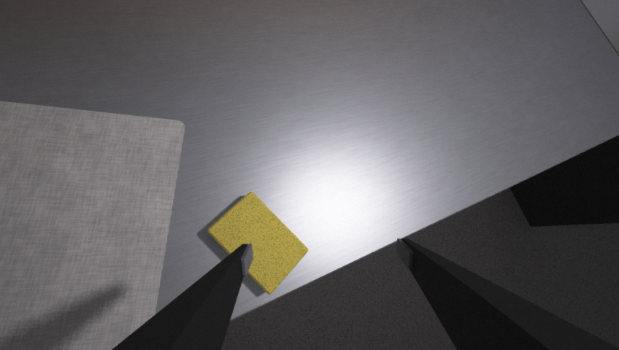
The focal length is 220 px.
1. Now determine: the point at (x=541, y=292) or the sponge located at (x=264, y=238), which is farther from the camera? Reply in plain English.
The point at (x=541, y=292) is more distant.
2. Estimate the distance between the camera and the point at (x=32, y=281). Reply in plain English.
That's 21.3 cm.
3. What depth would a depth sensor at the camera report for the point at (x=596, y=28)? Reply in plain English.
Roughly 68.0 cm from the viewpoint.
4. Camera-to-point at (x=33, y=55) range? Reply in plain English.
26.6 cm or so.
